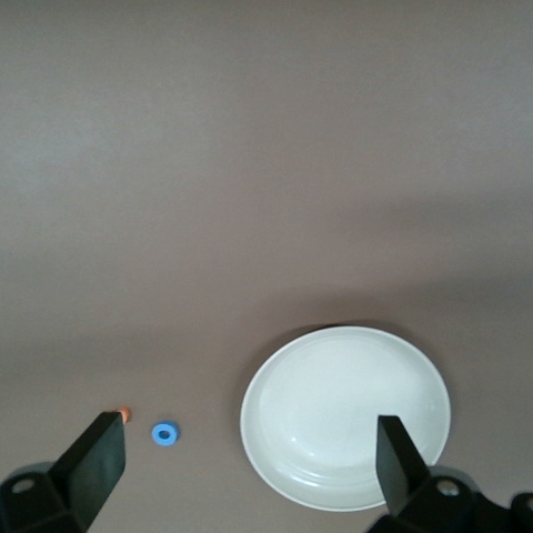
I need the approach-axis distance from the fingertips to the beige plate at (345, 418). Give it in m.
0.250
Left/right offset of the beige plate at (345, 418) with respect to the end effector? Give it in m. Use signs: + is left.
-0.076
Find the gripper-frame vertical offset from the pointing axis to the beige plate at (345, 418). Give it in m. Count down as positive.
0.119
